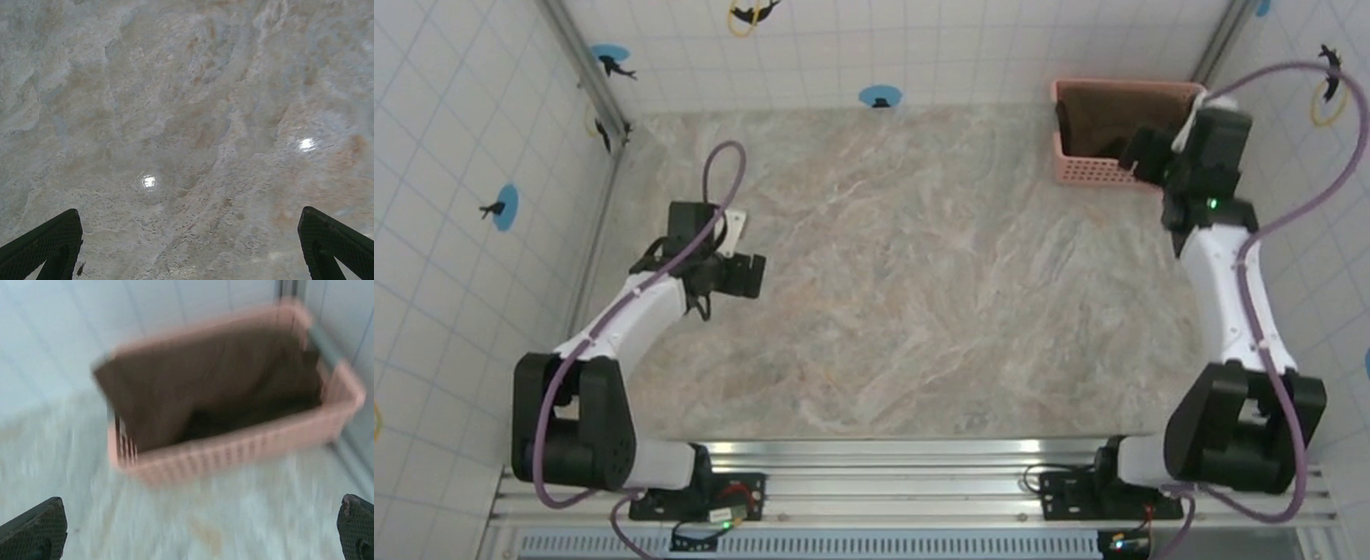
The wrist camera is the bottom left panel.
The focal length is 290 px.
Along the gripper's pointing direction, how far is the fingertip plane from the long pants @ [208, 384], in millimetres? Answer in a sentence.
In the pointing direction, the distance still to close between the jaws and the long pants @ [208, 384] is 252 millimetres.

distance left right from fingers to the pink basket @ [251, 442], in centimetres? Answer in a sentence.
The side offset from the fingertips to the pink basket @ [251, 442] works out to 6.1 centimetres right.

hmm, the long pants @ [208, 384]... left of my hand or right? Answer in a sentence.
To grasp the long pants @ [208, 384], the jaws have to slide right.

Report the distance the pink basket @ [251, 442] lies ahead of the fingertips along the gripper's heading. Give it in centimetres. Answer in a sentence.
The remaining forward travel before the fingers are even with the pink basket @ [251, 442] is 21.2 centimetres.

